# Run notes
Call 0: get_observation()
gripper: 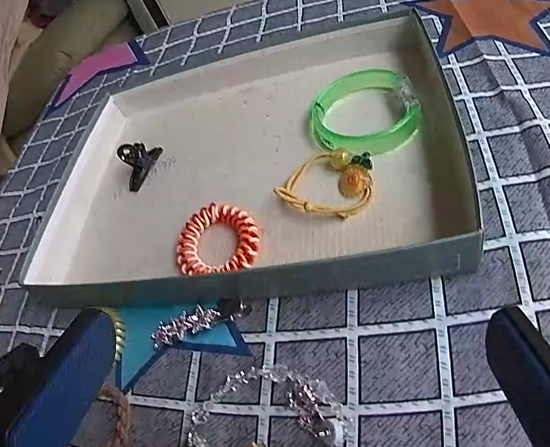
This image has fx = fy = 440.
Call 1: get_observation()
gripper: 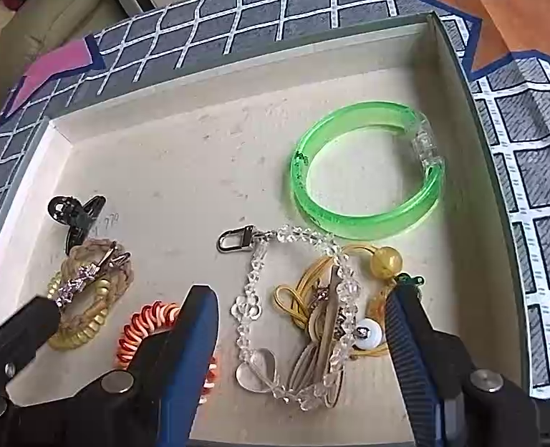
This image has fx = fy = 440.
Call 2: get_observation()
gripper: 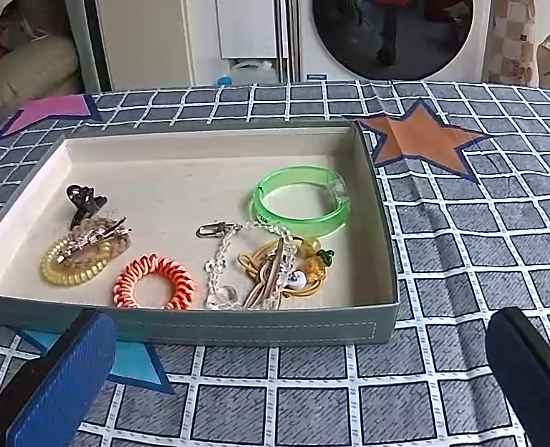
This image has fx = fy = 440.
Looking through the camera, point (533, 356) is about 3.1 inches away.
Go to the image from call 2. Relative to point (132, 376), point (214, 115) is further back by 9.6 inches.
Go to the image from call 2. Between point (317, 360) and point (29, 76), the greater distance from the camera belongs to point (29, 76).
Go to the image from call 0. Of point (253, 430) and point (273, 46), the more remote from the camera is point (273, 46).
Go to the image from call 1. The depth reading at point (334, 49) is 9.4 inches.
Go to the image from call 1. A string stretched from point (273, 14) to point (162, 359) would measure 12.2 inches.
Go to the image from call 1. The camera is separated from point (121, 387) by 3.1 inches.
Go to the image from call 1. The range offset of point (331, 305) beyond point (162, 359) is 3.3 inches.
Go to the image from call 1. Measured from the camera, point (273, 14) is 12.9 inches away.
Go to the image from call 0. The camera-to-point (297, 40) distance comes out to 13.0 inches.
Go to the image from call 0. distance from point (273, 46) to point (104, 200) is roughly 7.3 inches
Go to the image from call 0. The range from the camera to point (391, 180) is 9.9 inches.
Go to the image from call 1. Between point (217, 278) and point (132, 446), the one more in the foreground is point (132, 446).
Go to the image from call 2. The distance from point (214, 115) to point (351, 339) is 12.7 inches.
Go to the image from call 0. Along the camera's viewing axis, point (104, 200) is 13.4 inches out.
